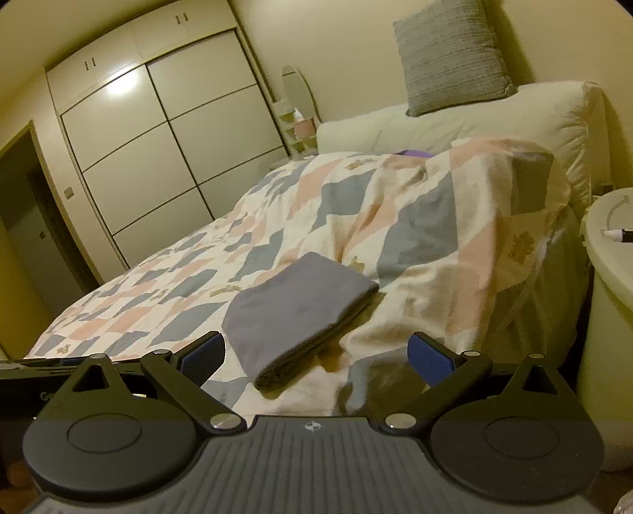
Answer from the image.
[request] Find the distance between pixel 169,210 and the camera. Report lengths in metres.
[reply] 2.26 meters
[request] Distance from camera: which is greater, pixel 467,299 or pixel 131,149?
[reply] Pixel 131,149
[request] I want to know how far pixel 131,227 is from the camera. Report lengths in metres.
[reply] 2.16 meters
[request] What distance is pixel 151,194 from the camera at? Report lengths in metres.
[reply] 2.16 meters
